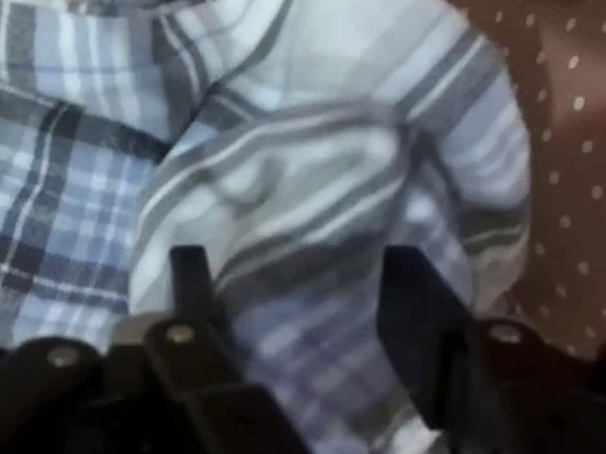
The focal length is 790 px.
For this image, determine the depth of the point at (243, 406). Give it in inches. 3.9
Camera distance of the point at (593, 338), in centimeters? 28.7
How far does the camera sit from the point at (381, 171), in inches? 7.0
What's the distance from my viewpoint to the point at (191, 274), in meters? 0.150
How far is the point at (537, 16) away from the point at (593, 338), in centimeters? 11.8
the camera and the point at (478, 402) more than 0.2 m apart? no
